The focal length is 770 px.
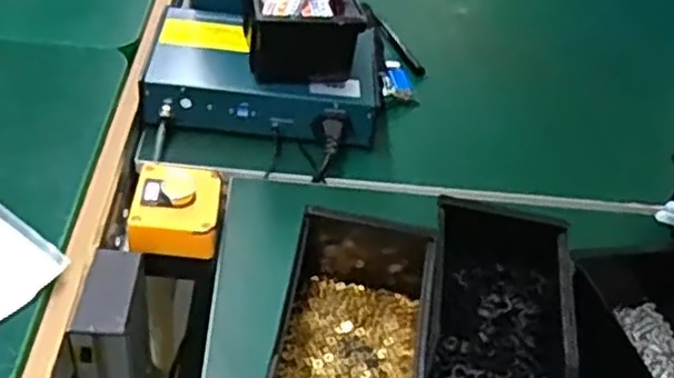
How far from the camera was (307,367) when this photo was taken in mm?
564

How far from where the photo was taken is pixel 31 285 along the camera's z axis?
539 millimetres

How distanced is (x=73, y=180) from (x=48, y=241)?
0.236 ft

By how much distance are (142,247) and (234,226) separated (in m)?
0.084

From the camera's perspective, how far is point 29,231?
57.6 centimetres

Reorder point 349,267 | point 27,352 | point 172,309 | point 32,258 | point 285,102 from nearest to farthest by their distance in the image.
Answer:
point 27,352, point 32,258, point 349,267, point 285,102, point 172,309

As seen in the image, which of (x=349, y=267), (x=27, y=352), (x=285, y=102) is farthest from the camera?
(x=285, y=102)

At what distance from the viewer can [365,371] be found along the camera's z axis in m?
0.569

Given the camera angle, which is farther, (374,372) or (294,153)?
(294,153)

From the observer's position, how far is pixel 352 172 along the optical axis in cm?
76.3

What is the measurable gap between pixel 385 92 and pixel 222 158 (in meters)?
0.195

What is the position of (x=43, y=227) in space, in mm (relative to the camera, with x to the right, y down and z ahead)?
(-226, 30, 584)

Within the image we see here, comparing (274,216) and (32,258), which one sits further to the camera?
(274,216)

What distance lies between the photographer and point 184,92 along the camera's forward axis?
0.729 meters

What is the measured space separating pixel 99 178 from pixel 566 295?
0.386 meters

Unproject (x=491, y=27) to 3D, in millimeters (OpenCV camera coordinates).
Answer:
(202, -213, 1020)

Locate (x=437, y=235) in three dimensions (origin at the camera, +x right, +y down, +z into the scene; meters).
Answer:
(0.076, 0.035, 0.582)

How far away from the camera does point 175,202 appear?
0.629m

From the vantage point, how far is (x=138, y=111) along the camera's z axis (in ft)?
2.411

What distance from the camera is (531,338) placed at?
0.599 metres

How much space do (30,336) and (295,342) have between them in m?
0.189

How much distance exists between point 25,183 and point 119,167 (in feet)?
0.281
